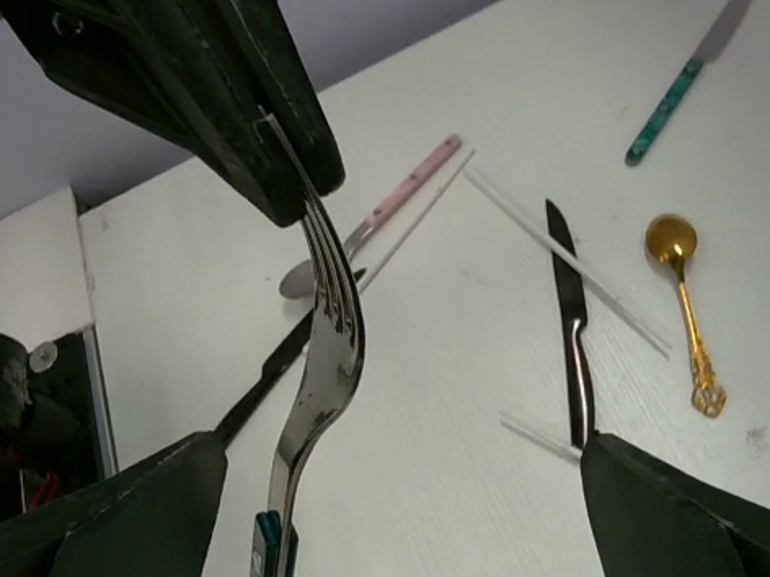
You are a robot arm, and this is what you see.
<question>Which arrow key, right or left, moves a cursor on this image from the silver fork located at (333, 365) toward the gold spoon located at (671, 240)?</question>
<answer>Right</answer>
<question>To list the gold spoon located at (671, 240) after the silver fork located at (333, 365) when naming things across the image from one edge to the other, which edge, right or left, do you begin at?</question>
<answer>Left</answer>
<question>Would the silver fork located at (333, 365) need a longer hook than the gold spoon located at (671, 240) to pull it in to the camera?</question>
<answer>No</answer>
